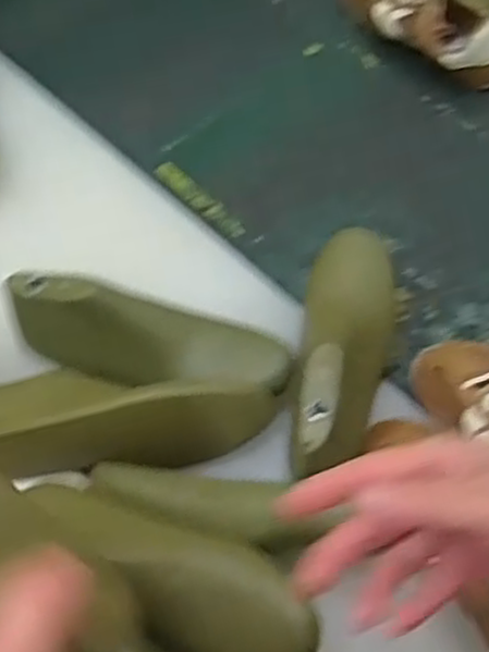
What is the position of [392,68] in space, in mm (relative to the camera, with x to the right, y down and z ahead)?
(168, -288, 933)

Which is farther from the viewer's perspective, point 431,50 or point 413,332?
point 431,50

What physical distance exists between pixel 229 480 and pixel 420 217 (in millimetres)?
364

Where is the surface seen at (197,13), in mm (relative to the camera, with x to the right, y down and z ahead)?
(-50, -354, 976)

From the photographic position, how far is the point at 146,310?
651 millimetres

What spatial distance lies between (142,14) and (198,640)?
0.732 m

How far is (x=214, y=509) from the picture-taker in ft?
1.875

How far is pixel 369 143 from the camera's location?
912 mm

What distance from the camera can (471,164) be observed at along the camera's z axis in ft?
2.773

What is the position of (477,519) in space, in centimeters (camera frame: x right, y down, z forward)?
(9.1, 7.6, 31.5)

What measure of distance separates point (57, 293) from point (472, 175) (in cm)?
43.8

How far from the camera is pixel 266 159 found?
0.944m

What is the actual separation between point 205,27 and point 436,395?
0.550 m

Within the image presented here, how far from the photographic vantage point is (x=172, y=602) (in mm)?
518

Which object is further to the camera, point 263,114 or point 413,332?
point 263,114

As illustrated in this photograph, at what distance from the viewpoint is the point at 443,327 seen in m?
0.758

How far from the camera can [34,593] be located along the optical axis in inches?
8.98

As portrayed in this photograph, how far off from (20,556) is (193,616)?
0.302m

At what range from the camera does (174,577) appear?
1.710 feet

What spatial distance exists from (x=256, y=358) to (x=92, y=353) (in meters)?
0.127
